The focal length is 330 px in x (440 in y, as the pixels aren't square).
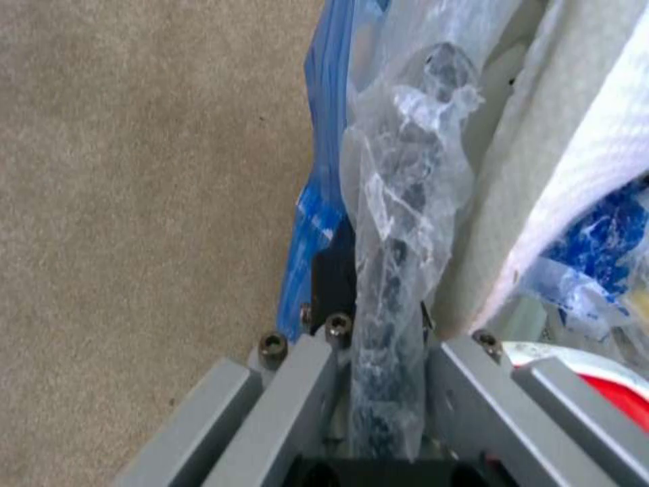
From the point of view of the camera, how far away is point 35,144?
14.39 inches

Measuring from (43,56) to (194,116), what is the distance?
17.4cm

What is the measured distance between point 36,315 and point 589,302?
45.9cm

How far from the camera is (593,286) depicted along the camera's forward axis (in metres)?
0.130

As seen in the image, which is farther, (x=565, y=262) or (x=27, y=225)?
(x=27, y=225)

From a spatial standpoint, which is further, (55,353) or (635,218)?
(55,353)

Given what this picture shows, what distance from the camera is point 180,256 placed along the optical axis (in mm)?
387

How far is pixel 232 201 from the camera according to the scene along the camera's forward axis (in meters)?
0.414

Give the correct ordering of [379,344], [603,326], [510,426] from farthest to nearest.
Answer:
1. [603,326]
2. [379,344]
3. [510,426]

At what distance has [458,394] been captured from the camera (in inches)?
3.39

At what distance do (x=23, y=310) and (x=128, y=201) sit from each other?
0.426 feet

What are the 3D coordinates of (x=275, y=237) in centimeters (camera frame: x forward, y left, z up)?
(42.3, 6.2, 0.9)

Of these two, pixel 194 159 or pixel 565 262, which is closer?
pixel 565 262

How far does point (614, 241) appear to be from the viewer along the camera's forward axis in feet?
0.433

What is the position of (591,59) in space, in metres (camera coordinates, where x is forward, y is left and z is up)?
(0.079, -0.065, 0.034)

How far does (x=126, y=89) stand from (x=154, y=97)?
0.033 meters

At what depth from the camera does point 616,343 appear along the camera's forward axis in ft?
0.438

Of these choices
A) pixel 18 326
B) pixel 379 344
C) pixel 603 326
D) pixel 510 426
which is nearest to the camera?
pixel 510 426

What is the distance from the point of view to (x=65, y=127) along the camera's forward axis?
37.6cm

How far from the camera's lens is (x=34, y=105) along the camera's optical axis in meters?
0.371

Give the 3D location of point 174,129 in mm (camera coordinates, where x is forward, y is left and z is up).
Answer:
(409, 187, 110)

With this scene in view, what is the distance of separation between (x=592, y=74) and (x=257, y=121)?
1.326 ft

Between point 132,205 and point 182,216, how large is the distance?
0.184 feet
